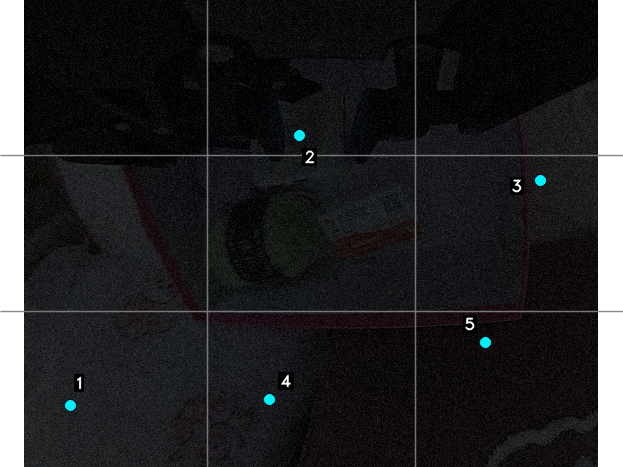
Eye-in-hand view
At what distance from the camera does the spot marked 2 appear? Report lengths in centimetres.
16.0 cm.

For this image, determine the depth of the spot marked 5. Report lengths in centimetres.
20.2 cm.

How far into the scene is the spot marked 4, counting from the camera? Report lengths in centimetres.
26.0 cm.

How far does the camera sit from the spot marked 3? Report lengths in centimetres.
24.3 cm.

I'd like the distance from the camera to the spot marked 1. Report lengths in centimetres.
27.0 cm.

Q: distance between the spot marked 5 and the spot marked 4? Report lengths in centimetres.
17.4 cm.

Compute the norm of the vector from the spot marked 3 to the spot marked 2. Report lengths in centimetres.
21.7 cm.

